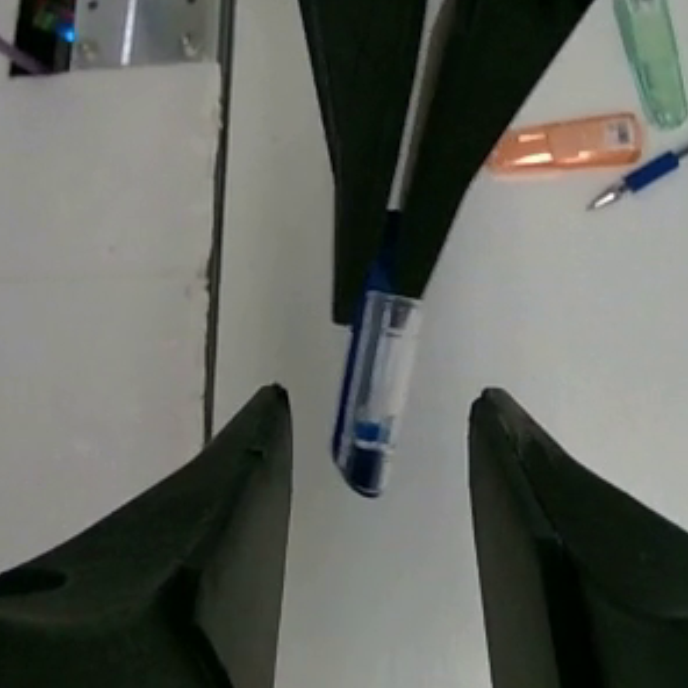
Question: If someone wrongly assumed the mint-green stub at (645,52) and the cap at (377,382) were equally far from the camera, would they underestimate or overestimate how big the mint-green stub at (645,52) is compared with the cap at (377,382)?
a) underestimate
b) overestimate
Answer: a)

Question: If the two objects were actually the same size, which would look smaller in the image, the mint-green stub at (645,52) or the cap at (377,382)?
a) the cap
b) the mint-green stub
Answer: b)

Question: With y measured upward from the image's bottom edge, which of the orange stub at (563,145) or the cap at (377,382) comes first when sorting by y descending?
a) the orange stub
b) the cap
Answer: a)

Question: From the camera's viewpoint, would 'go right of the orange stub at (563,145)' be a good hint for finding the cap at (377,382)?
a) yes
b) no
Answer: b)

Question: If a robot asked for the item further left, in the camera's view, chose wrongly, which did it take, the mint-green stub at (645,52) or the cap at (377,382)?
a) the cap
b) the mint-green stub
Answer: b)

